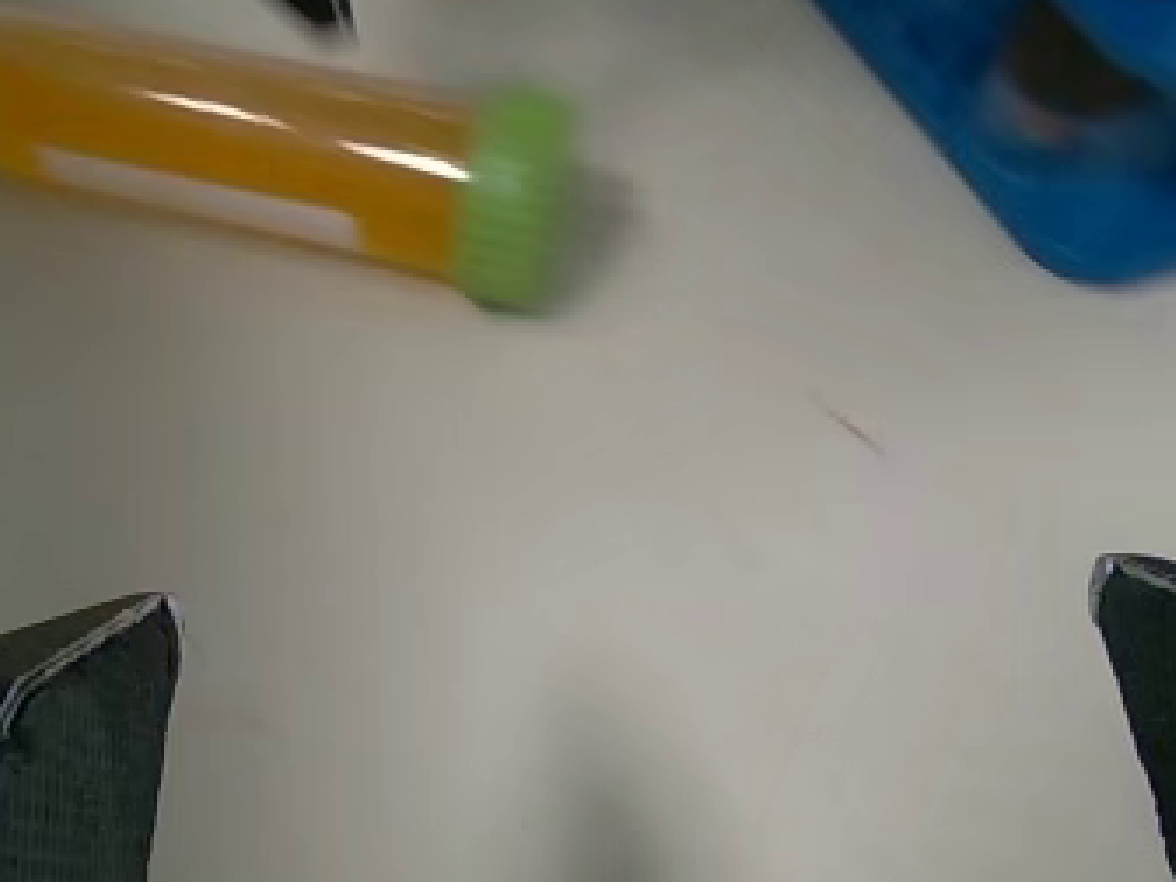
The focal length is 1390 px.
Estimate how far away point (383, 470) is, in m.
0.20
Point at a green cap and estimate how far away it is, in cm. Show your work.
Pixel: (526, 127)
Edge pixels: (498, 307), (531, 89)
Span in the image = sqrt((531 - 498)**2 + (307 - 89)**2) = 220 px
Physical span ~ 3.4 cm
Distance = focal length * physical span / span in the image = 1390 * 3.4 / 220 = 21.5 cm
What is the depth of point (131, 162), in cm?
21.9
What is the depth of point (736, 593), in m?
0.19
